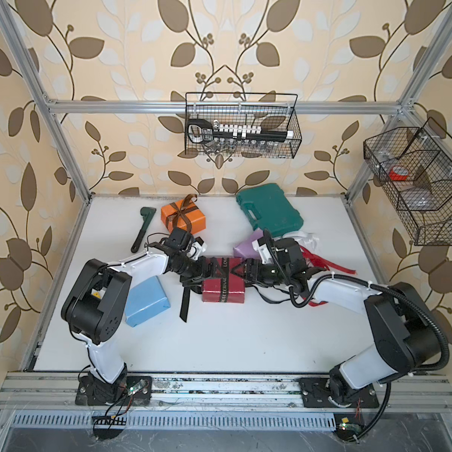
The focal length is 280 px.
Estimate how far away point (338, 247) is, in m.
1.049
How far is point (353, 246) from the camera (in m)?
1.060
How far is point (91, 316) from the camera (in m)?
0.488
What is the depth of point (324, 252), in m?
1.034
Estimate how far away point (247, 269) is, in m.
0.802
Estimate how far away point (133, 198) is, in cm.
122.0
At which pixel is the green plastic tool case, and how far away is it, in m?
(267, 208), 1.123 m
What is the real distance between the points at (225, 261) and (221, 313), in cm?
16.6
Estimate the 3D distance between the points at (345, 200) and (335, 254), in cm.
32.8
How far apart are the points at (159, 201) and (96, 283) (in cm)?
71.2
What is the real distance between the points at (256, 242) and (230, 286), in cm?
15.9
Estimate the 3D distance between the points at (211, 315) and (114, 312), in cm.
46.2
